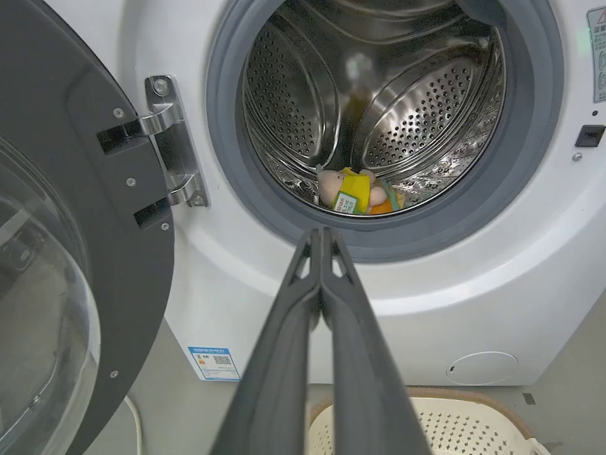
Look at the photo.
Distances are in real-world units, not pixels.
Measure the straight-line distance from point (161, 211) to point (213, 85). 0.131 metres
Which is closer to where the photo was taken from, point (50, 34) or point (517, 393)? point (50, 34)
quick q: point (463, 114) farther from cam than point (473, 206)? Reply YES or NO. YES
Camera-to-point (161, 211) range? 0.313 metres
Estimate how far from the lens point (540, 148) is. 0.282 metres
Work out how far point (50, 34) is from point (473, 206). 0.401 metres
